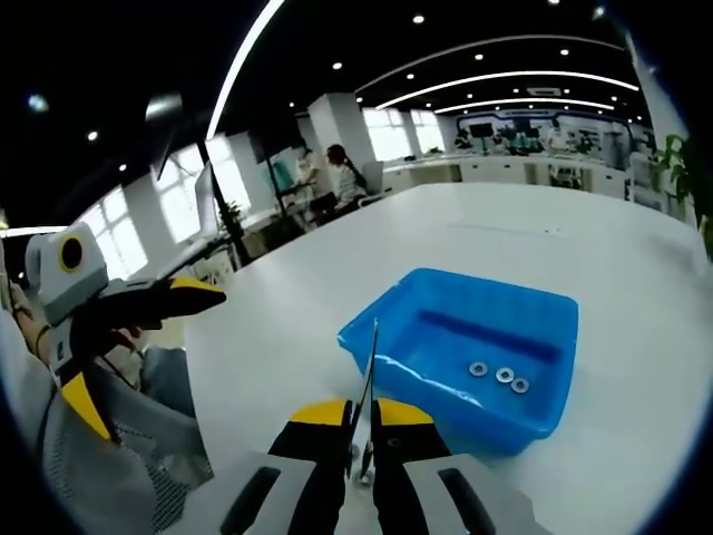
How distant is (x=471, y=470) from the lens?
1.76 inches

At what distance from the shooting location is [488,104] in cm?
381.3

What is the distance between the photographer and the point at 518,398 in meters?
0.132

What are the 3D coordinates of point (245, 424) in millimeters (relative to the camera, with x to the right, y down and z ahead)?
(-109, 133, 178)

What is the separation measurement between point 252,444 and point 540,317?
0.271 meters

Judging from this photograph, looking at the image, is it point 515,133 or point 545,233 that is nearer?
point 545,233

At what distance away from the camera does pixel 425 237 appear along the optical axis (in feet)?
1.495

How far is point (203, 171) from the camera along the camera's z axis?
1.975ft

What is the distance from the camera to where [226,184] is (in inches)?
134.56

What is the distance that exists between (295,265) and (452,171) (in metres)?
3.731

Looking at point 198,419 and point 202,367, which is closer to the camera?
point 198,419

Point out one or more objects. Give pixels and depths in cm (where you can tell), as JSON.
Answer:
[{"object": "tweezers", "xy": [369, 367]}, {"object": "blue container", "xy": [392, 318], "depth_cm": 22.1}]

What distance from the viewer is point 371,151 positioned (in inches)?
154.16

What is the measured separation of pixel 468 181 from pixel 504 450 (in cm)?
281.7

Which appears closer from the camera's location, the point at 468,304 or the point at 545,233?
the point at 468,304

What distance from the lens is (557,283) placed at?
22.2 cm

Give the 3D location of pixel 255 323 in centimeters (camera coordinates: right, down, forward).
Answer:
(-16.2, 6.0, 33.9)

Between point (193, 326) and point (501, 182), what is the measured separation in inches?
108.32
